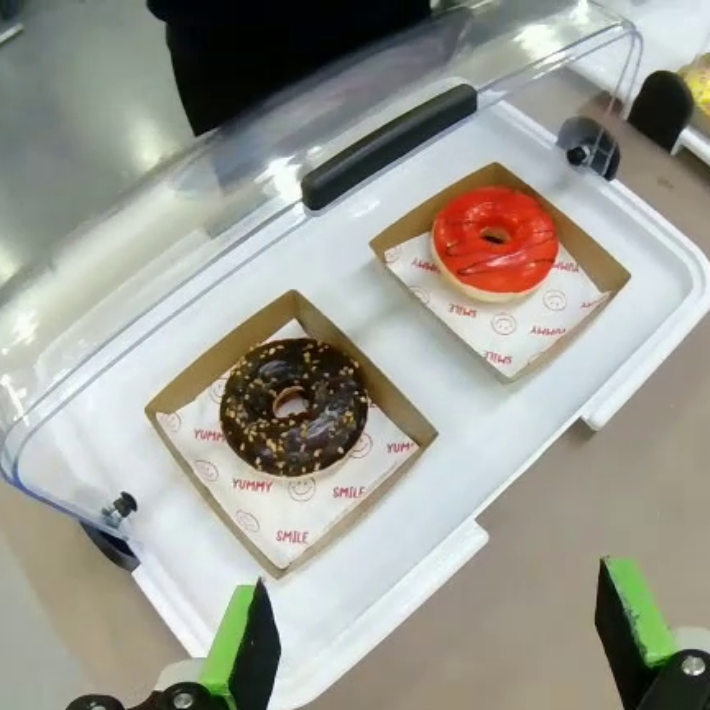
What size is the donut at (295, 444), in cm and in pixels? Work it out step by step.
Actual span ≈ 9.2 cm
Opposite edges: (221, 408), (367, 408)
Span in the image = 367 - 221 = 146 px
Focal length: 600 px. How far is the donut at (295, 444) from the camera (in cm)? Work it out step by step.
Distance from the camera = focal length * actual span / span in the image = 600 * 9.2 / 146 = 37.8 cm
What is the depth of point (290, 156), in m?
0.25
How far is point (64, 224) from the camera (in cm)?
156.4
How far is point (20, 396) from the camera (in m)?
0.20
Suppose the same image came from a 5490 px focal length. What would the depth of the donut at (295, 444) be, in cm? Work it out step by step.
Distance from the camera = focal length * actual span / span in the image = 5490 * 9.2 / 146 = 345.9 cm
